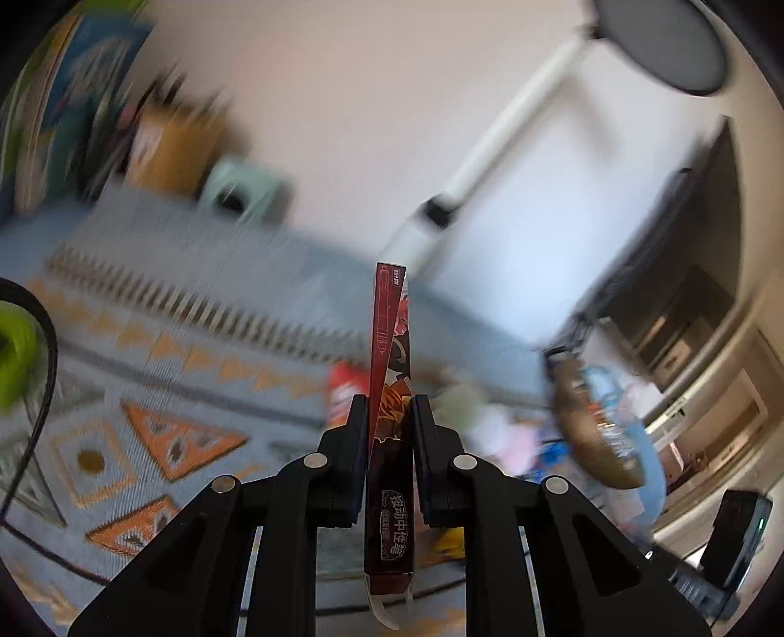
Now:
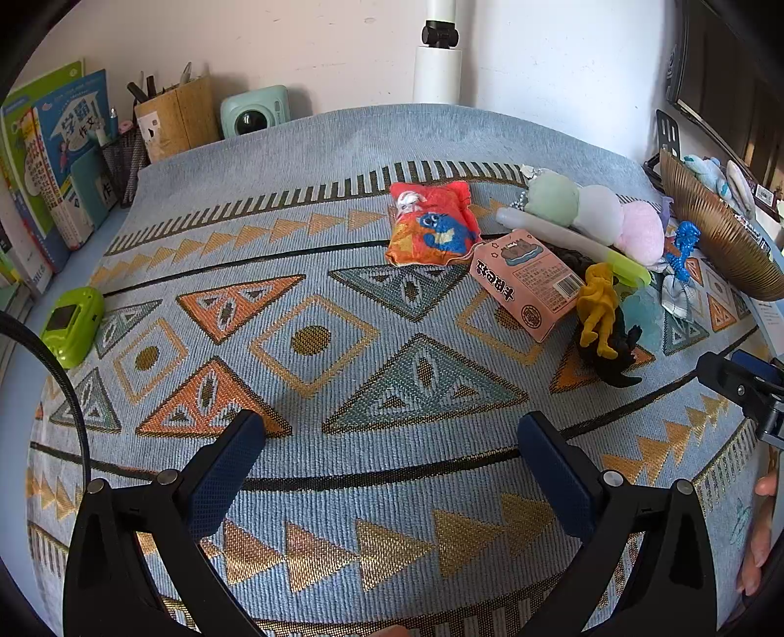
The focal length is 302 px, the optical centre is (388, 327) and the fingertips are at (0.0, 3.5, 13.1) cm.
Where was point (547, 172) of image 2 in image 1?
[463, 379]
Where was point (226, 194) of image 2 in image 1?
[181, 277]
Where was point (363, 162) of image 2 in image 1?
[317, 313]
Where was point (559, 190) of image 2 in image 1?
[468, 406]
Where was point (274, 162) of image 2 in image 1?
[235, 264]
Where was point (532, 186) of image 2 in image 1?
[450, 396]
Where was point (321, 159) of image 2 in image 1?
[279, 286]
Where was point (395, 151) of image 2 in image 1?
[347, 313]
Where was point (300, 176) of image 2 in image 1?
[254, 297]
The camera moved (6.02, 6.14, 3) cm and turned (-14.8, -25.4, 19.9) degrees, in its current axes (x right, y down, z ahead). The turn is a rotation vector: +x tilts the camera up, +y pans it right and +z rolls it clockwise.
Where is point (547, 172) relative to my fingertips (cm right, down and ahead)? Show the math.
Match in image 1: (463, 379)
Lens distortion: too large to triangulate
Estimated depth ≈ 18.6 cm
Right of the camera ≈ 12.2 cm
Down from the camera ≈ -11.8 cm
Offset = (right, down, depth) − fingertips = (12.2, -11.8, 18.6) − (0.0, 3.5, 13.1) = (12.2, -15.3, 5.5) cm
Would closing now pinch that exact spot? no
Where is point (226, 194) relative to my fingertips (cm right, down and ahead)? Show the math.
Match in image 1: (181, 277)
Lens distortion: large, but it mostly cancels out here
Without the rotation = (181, 277) rotated by (14.8, 25.4, -19.9) degrees = (317, 254)
Disparity in x = 317 − 226 = 91 px
Pixels from centre = 317 − 388 = -71 px
Depth = (focal length × move right − pixels from centre × move ahead) ÷ disparity = (302 × 6.02 − (-71) × 3) ÷ 91 = (1818.04 − (-213)) ÷ 91 = 2031.04 ÷ 91 = 22.3 cm
Right of the camera ≈ -14.5 cm
Down from the camera ≈ -11.8 cm
Offset = (right, down, depth) − fingertips = (-14.5, -11.8, 22.3) − (0.0, 3.5, 13.1) = (-14.5, -15.3, 9.2) cm
Would closing now pinch that exact spot? no
